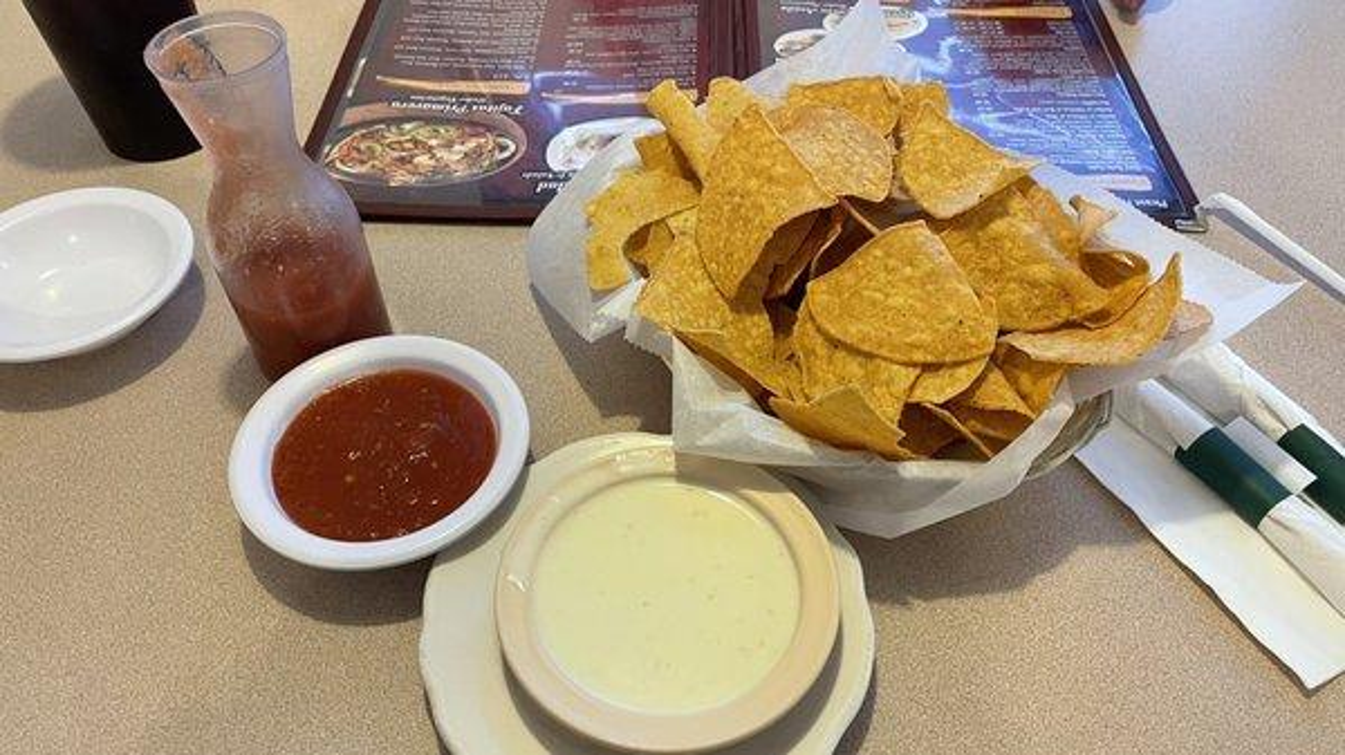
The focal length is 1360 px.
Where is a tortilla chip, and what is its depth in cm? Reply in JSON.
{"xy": [752, 204], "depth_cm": 51.1}
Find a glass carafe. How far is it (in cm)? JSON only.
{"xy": [267, 191], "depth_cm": 54.0}
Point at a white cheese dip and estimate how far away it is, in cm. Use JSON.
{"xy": [664, 597], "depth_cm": 47.5}
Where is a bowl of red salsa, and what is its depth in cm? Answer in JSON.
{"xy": [379, 453], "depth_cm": 52.5}
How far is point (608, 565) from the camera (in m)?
0.484
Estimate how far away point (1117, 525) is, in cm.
54.8
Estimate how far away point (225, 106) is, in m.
0.499
